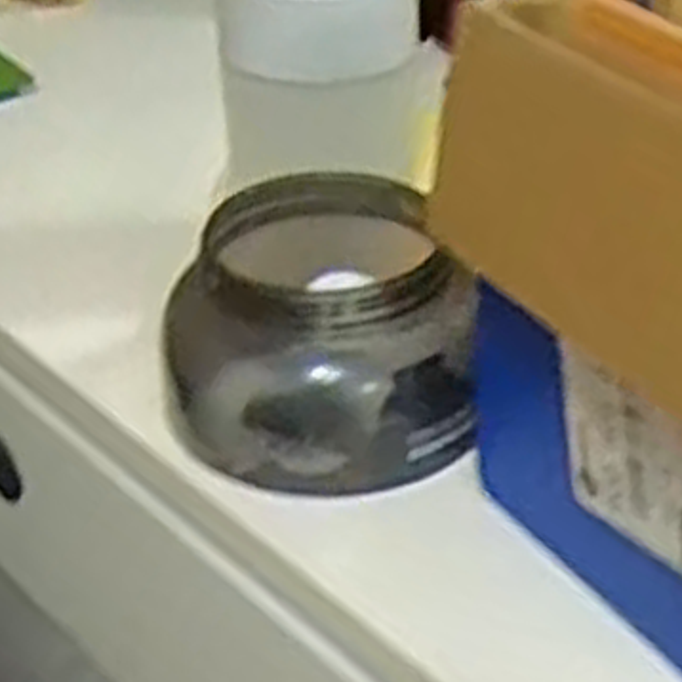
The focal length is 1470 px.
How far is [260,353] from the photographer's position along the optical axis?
1.532ft

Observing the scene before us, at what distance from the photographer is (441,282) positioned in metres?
0.442

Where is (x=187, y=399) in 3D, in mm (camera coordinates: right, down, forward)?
(-48, 18, 465)

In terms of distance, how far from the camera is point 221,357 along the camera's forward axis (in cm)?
46.2

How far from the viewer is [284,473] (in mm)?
457

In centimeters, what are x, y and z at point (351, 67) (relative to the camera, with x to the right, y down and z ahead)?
(0.3, -9.1, 48.7)

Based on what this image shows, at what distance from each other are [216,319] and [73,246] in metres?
0.131

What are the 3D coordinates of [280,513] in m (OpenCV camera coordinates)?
(-0.019, 0.053, 0.461)

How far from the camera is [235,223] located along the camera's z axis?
1.544 feet

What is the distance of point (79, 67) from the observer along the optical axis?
691 millimetres

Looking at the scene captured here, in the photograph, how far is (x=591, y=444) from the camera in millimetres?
375

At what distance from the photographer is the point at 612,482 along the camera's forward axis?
14.71 inches

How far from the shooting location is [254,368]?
46.3cm
